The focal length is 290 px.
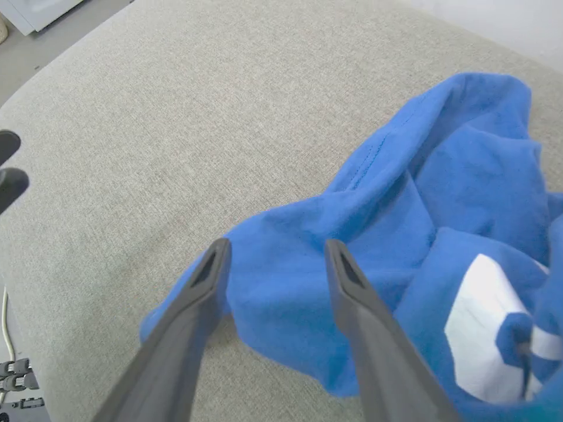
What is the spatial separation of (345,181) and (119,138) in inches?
8.24

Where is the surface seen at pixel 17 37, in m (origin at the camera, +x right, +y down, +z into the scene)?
(-1.281, -0.847, 1.316)

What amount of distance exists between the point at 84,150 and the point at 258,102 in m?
0.173

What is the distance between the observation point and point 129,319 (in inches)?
7.65

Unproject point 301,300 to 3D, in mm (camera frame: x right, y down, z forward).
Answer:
(9, 42, 133)

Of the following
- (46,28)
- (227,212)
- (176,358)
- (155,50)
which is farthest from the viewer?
(46,28)

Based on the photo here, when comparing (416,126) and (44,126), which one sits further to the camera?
(44,126)

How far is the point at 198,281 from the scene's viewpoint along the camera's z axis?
0.283 feet

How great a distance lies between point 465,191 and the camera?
6.32 inches

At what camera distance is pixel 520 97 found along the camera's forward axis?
0.636ft

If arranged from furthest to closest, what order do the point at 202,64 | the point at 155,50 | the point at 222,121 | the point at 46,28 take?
the point at 46,28, the point at 155,50, the point at 202,64, the point at 222,121

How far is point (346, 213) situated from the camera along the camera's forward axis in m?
0.158

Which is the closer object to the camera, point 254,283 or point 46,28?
point 254,283

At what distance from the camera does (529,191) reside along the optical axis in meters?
0.141

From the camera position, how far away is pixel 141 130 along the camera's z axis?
0.258 m

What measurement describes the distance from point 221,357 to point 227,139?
0.517 feet

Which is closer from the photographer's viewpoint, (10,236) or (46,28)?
(10,236)

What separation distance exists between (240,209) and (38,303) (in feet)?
0.598

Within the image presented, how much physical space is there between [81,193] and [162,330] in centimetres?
23.5

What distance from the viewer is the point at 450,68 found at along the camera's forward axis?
9.44 inches

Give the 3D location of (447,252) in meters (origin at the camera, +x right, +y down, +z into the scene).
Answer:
(0.071, 0.018, 0.123)

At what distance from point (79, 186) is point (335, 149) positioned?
22.5 centimetres

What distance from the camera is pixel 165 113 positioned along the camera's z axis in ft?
0.855
